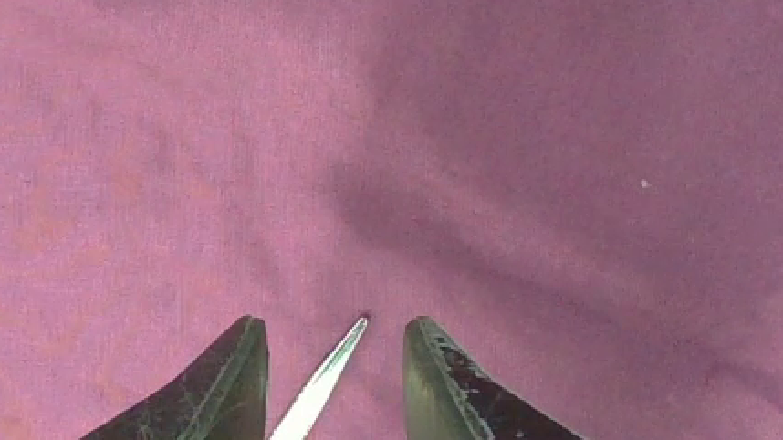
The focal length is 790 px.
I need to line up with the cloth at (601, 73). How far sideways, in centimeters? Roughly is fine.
right by 7
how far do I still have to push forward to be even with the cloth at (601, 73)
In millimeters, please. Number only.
85
